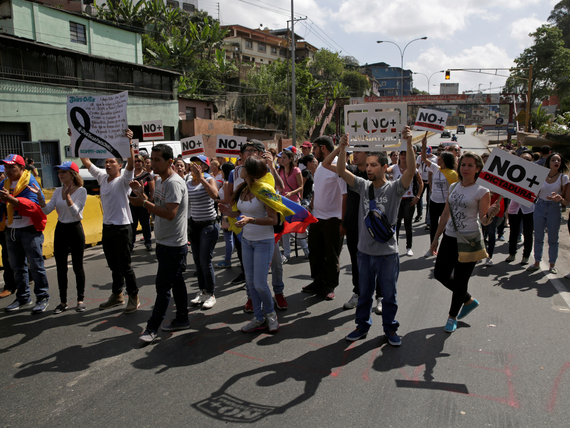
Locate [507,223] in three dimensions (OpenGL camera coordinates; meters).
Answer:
(5.98, -0.25, -11.22)

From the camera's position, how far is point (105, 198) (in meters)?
5.31

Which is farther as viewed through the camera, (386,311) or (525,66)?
(525,66)

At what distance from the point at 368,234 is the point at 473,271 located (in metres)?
3.72

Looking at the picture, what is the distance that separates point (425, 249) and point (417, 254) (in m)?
0.49

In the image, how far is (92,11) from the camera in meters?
41.7

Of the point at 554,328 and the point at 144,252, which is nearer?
the point at 554,328

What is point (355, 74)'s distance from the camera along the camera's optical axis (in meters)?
67.9

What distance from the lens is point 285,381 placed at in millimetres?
3635

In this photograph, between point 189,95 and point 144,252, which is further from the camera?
point 189,95

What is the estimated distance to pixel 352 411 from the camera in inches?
126

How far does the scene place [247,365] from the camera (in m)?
3.93

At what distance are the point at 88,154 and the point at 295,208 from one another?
316 centimetres

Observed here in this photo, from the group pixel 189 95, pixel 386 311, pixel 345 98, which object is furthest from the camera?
pixel 345 98

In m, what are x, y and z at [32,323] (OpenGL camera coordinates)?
(-3.00, -1.30, -4.95)

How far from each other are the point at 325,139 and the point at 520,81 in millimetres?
70319

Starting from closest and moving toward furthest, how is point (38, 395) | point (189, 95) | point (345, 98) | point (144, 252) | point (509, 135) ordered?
1. point (38, 395)
2. point (144, 252)
3. point (189, 95)
4. point (509, 135)
5. point (345, 98)

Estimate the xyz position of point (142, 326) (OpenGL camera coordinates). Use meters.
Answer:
(-1.67, -1.31, -4.87)

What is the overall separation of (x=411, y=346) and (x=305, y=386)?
4.37 feet

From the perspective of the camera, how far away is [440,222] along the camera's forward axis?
4.81 metres

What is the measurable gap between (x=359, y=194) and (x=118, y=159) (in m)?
9.57

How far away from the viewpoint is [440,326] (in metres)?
4.76

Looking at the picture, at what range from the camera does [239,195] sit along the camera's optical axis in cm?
459
